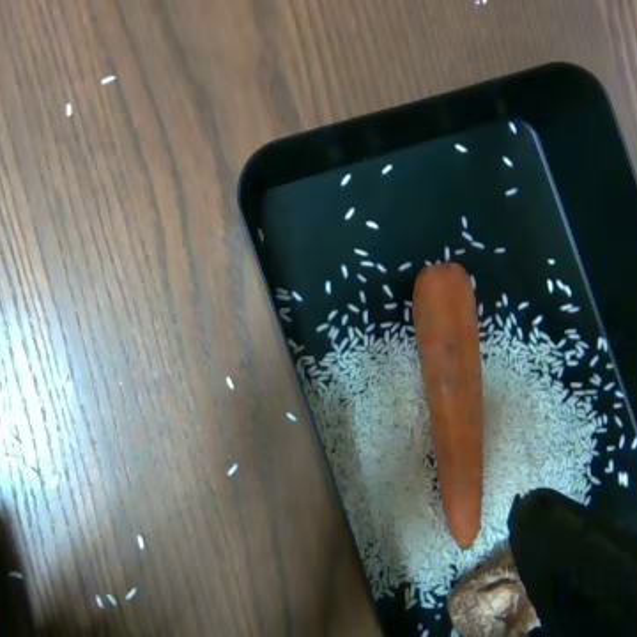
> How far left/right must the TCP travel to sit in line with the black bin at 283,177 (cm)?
2.0 cm right
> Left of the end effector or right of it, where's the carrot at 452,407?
right
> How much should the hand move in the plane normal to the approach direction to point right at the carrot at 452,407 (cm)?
9.5 cm right / 7.8 cm down
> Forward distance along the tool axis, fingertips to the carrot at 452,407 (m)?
0.145 m
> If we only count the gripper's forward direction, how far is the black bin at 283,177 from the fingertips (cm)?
20.5 cm
